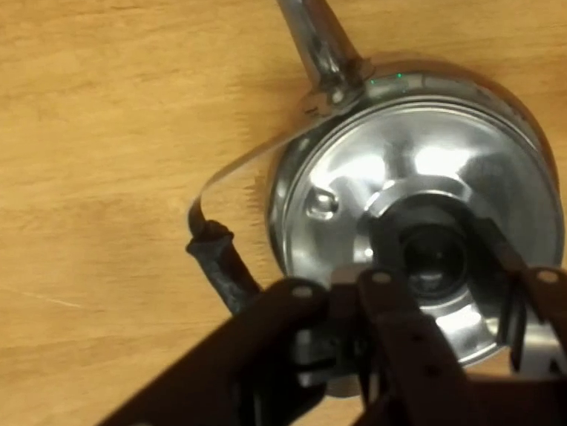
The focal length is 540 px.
<question>What distance is the spot at pixel 212,51 from the camera at? Measure in millimetres. A rough figure will do. Return JSON.</question>
<answer>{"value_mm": 241}</answer>
<question>does the camera sit more than 300 mm from the round silver lid seen at 507,185
Return JSON.</question>
<answer>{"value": false}</answer>
<question>Tell me the distance between the camera and the spot at pixel 522,108. Measure in millimetres. A rough figure will do. Return JSON.</question>
<answer>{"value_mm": 174}</answer>
<question>So which is further, the spot at pixel 531,7 or the spot at pixel 205,317? Return JSON.</question>
<answer>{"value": "spot at pixel 205,317"}</answer>
<question>Depth to the spot at pixel 191,96, please. Measure in millimetres. A rough figure will do. Return JSON.</question>
<answer>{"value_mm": 249}</answer>
<question>How far are the spot at pixel 205,317 and the round silver lid seen at 507,185 from each other? Measure in millimetres. A rough figure will do. Return JSON.</question>
<answer>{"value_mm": 180}</answer>
<question>In this picture, how far from the camera is the spot at pixel 513,164? Measure in millimetres. A rough figure will do. Return JSON.</question>
<answer>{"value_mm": 164}</answer>
